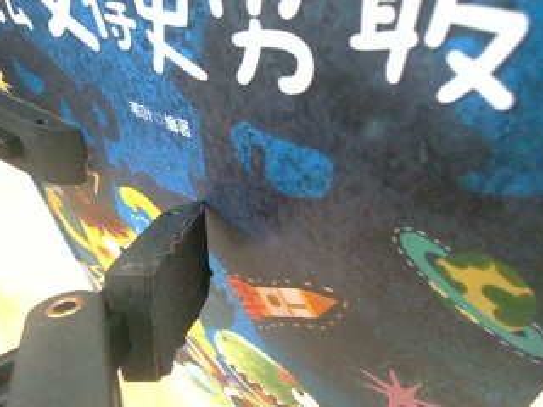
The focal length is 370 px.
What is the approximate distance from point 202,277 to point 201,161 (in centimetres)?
3.0

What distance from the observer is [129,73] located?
109 mm

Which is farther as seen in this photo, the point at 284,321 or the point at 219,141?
the point at 284,321

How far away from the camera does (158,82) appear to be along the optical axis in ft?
0.31

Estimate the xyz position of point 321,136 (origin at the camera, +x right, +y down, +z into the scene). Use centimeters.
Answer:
(0.9, -1.2, 6.8)

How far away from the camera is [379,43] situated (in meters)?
0.06

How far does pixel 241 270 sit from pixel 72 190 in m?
0.12

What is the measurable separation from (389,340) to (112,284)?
61mm

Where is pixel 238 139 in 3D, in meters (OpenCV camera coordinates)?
(-0.007, -0.014, 0.081)

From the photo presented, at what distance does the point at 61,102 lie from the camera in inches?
5.51

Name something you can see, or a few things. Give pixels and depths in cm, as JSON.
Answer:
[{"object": "cover", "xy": [413, 212], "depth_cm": 6.3}]

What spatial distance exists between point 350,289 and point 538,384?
40 millimetres

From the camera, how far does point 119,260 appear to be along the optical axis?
74 millimetres

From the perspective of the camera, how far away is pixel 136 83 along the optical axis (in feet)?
0.36

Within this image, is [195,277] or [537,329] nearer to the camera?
[537,329]

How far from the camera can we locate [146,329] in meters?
0.07

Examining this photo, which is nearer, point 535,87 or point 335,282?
point 535,87

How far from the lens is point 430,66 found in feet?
0.19
